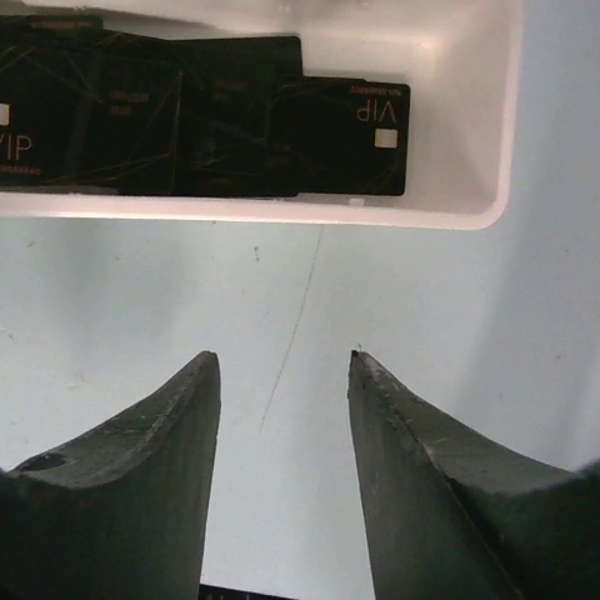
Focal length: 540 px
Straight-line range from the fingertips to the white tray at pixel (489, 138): 6 inches.
